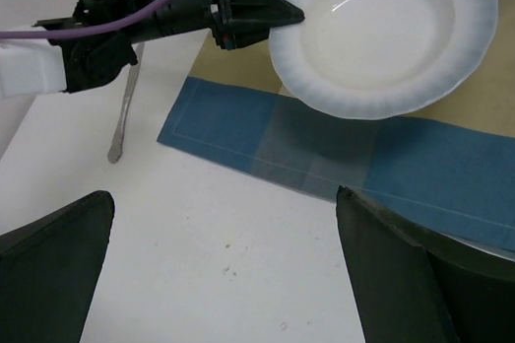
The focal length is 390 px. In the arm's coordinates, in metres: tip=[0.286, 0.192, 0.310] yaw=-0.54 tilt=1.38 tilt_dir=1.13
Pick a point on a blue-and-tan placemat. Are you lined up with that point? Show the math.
Blue-and-tan placemat: at (462, 166)
Going straight down, the gripper lands at: (364, 289)
Gap right in the picture ≈ 0.111 m
Gap up in the picture ≈ 0.105 m
Picture right, in the arm's axes = (cos(yaw), sin(yaw)) = (cos(-0.54), sin(-0.54)) = (0.858, -0.514)
Picture up, in the arm's axes = (-sin(yaw), cos(yaw)) = (0.514, 0.858)
Move = gap right × picture right + gap up × picture up = 0.111 × (0.858, -0.514) + 0.105 × (0.514, 0.858) = (0.149, 0.033) m
Goal = tip + move = (0.286, 0.192) + (0.149, 0.033) = (0.435, 0.225) m
Length of the move = √(0.149² + 0.033²) = 0.153 m
Lined up (within 0.02 m)? 0.153 ≥ 0.02, so no
